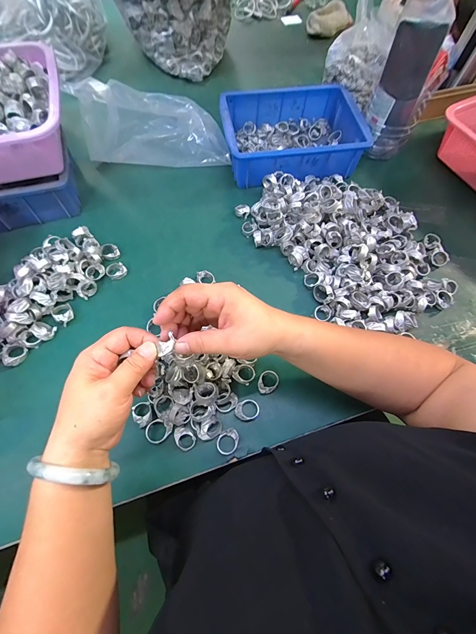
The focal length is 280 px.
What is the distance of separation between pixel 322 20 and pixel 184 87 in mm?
396

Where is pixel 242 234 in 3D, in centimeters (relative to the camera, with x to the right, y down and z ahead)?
(0.8, -13.9, 47.6)

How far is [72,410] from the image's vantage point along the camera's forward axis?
219mm

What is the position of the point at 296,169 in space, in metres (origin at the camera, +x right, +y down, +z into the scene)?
(0.103, -0.260, 0.502)

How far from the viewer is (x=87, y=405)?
216 millimetres

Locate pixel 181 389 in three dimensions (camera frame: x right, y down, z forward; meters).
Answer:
(-0.069, 0.090, 0.349)

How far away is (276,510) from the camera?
0.206m

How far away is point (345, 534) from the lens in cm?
17.9

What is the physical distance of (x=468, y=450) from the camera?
215 millimetres

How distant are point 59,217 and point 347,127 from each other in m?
0.536

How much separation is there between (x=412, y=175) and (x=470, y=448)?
53.4 centimetres

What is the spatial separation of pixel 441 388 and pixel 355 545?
188 millimetres

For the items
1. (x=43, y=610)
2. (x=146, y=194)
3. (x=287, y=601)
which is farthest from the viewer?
(x=146, y=194)

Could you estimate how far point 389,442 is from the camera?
24.2 cm

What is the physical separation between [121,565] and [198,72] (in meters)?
1.339

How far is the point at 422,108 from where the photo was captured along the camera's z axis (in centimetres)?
50.2

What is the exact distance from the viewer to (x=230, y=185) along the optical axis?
52.5 centimetres

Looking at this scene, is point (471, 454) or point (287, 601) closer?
point (287, 601)

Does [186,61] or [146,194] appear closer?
[146,194]

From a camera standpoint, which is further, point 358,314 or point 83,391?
point 358,314

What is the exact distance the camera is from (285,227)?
44.9 centimetres

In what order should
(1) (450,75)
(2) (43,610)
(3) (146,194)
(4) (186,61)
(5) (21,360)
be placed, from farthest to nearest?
(4) (186,61)
(1) (450,75)
(3) (146,194)
(5) (21,360)
(2) (43,610)

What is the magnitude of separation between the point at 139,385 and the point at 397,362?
25.7 centimetres
